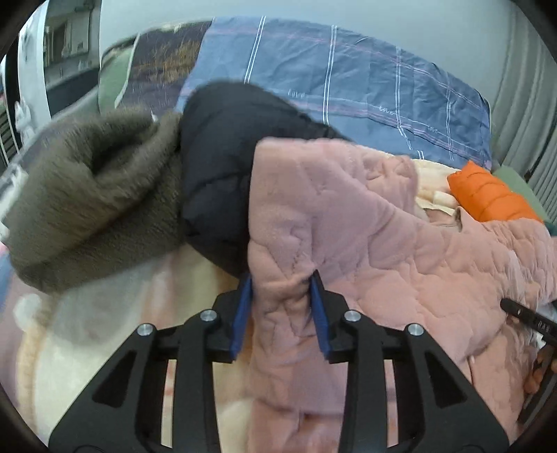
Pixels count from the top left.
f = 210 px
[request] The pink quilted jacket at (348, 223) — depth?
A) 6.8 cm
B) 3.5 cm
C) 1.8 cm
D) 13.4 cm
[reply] D
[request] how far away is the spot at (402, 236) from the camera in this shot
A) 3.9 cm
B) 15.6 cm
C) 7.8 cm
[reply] B
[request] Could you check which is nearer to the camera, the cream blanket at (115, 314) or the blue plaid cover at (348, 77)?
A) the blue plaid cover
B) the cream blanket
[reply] B
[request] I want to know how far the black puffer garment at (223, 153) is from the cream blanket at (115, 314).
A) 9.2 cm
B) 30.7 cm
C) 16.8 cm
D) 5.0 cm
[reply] C
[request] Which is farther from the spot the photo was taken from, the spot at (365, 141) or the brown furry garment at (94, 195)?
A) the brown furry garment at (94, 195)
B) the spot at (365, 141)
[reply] B
